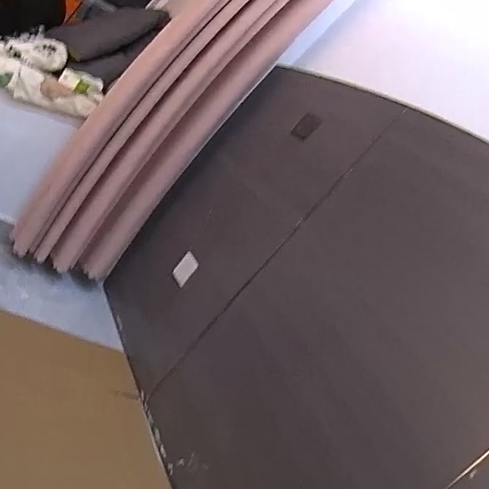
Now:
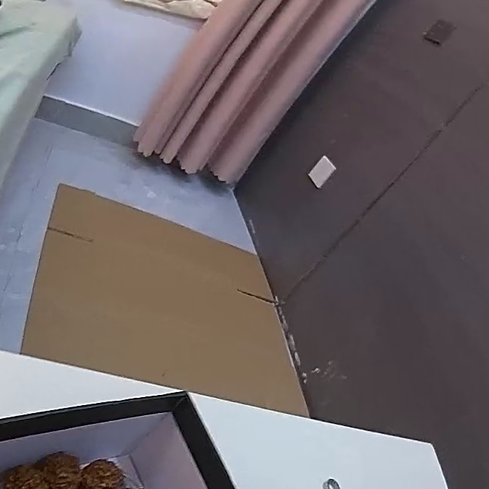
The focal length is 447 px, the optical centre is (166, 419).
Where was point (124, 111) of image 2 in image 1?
[2, 208]
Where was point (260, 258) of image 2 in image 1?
[126, 355]
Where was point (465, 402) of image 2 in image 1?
[320, 483]
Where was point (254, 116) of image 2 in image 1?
[124, 215]
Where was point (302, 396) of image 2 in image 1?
[169, 487]
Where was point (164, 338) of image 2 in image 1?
[37, 444]
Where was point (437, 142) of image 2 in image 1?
[293, 239]
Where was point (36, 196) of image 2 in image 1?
out of view
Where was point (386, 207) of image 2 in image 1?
[243, 304]
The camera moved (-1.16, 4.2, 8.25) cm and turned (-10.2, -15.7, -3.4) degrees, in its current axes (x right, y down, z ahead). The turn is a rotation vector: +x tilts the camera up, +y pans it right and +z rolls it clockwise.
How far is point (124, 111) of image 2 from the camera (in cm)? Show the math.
In image 1: (2, 208)
Lens distortion: too large to triangulate
Depth: about 134.2 cm
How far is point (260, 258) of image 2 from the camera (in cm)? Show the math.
In image 1: (126, 355)
Lens distortion: too large to triangulate
Depth: about 139.6 cm
